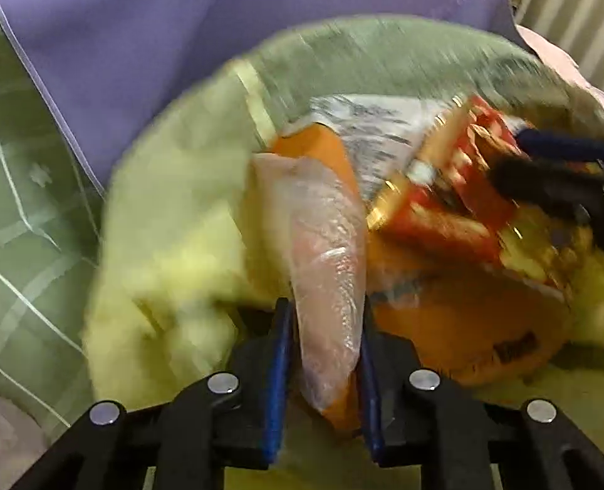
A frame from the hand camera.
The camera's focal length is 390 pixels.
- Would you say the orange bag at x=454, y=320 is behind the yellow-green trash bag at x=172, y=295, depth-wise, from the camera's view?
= yes
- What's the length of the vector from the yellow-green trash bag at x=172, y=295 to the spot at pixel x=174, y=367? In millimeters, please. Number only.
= 20
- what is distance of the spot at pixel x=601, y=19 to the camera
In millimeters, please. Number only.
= 1134
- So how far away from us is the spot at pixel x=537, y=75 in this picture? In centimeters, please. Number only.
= 15.4
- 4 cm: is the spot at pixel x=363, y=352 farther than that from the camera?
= yes
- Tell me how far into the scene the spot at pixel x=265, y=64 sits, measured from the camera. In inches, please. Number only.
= 5.5
